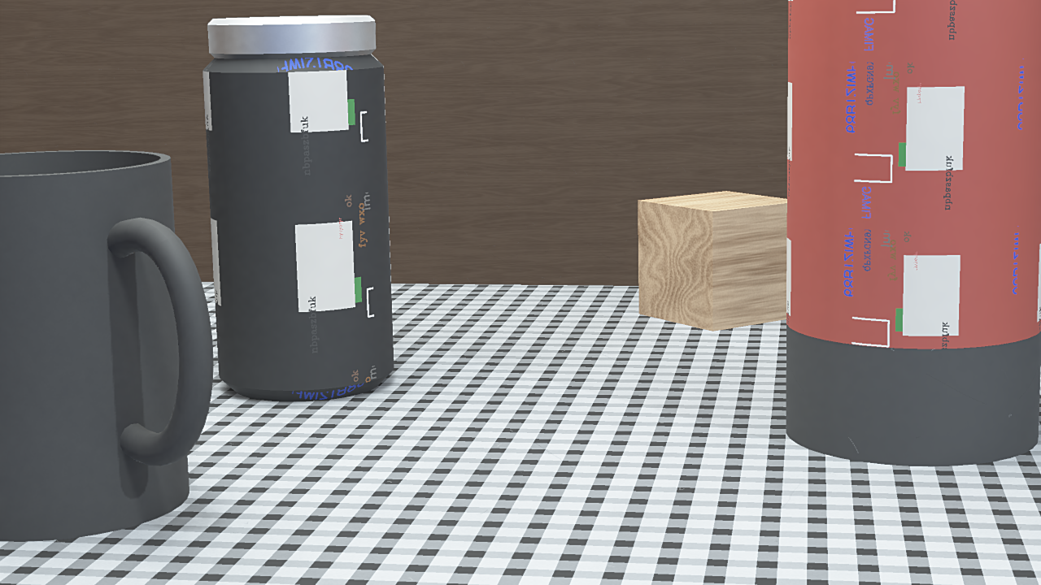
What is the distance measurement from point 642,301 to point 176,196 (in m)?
2.97

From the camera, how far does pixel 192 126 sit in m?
3.66

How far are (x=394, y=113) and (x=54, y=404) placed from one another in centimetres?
317.8

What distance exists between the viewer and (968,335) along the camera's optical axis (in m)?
0.56

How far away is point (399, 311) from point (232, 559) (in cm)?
38.0

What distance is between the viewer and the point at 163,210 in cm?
52.3

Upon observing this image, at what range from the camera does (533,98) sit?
3.64 m

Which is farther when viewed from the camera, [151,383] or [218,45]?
[218,45]

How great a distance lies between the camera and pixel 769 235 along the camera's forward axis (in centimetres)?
80.6

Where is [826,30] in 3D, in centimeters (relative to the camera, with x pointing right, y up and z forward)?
(10.0, 8.6, 55.8)

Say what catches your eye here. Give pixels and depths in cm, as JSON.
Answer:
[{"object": "block", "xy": [713, 259], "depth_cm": 78.9}]

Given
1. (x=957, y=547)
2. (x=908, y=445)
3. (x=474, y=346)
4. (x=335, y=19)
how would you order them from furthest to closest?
1. (x=474, y=346)
2. (x=335, y=19)
3. (x=908, y=445)
4. (x=957, y=547)

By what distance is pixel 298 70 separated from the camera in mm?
646

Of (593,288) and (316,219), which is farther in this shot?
(593,288)

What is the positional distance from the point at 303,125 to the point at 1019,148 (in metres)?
0.26

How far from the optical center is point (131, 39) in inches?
142.90

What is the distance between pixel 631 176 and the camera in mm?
3665

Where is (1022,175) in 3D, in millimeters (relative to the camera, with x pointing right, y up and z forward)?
(165, 38, 558)
